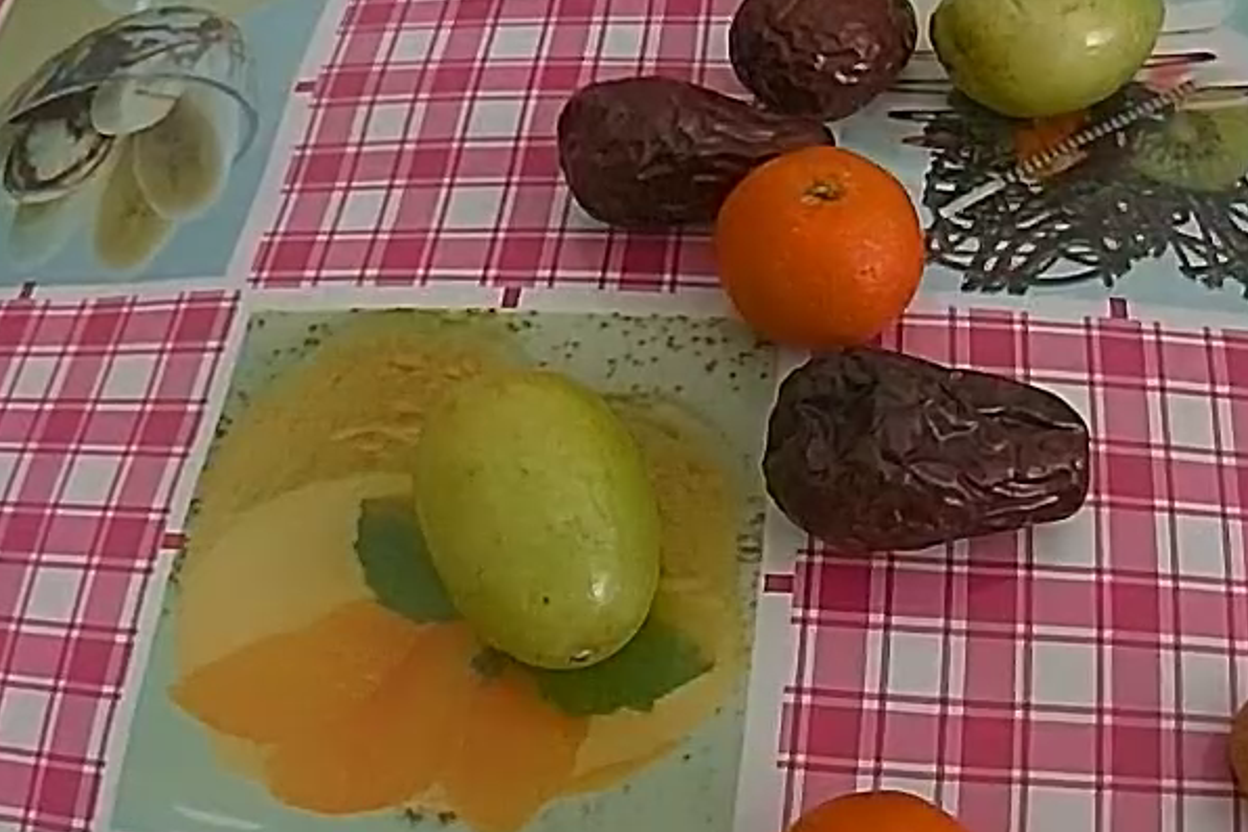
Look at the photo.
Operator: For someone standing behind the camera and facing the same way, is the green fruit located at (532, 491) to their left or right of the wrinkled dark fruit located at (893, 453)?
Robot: Left
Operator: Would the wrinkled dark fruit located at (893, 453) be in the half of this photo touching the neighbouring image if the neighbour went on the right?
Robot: Yes
